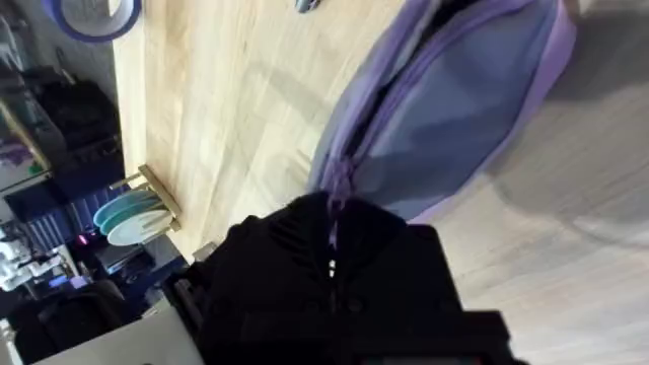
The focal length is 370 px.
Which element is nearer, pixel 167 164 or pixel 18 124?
pixel 167 164

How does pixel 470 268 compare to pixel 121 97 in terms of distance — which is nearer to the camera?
pixel 470 268

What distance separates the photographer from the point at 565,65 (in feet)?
0.596

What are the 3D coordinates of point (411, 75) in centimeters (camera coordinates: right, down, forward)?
(3.8, -4.7, 17.0)

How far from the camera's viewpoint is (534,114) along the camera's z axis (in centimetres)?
20.9

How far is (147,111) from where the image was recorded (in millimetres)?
597

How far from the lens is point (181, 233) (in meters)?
0.776

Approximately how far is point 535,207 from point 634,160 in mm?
59

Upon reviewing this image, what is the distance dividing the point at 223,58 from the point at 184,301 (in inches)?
9.97

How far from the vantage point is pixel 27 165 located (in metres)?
3.523

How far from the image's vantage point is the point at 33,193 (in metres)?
3.372

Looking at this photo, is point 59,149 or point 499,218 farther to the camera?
point 59,149

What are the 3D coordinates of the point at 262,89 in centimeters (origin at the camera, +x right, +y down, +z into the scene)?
(-6.6, -8.7, 36.9)

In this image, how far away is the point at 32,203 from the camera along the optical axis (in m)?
3.329

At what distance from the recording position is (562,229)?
0.749ft

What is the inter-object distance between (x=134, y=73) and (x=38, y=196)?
3.677 meters

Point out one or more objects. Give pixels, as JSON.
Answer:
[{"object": "tape roll", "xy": [96, 12]}]

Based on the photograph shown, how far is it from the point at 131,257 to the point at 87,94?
7.117ft
